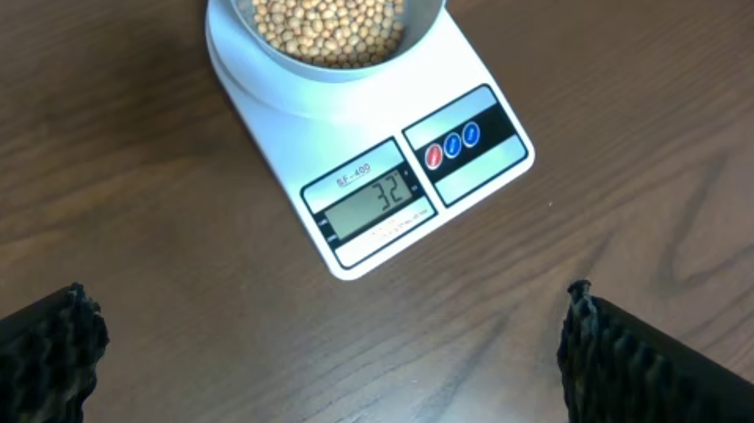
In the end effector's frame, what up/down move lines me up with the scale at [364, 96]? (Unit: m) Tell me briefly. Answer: The gripper should go 0.040 metres down.
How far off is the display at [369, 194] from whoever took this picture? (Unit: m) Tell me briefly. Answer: It's roughly 0.308 metres from the lens.
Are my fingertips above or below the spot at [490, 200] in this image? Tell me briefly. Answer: In the image, the fingertips are below the spot at [490, 200].
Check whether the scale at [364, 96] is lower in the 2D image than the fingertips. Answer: No.
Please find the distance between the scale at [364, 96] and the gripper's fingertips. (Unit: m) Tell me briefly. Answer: 0.228 metres from the fingertips.
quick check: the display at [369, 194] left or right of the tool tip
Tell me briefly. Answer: Looks like right.
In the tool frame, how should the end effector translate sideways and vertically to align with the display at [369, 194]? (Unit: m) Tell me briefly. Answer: The gripper should go 0.020 metres right and 0.091 metres down.
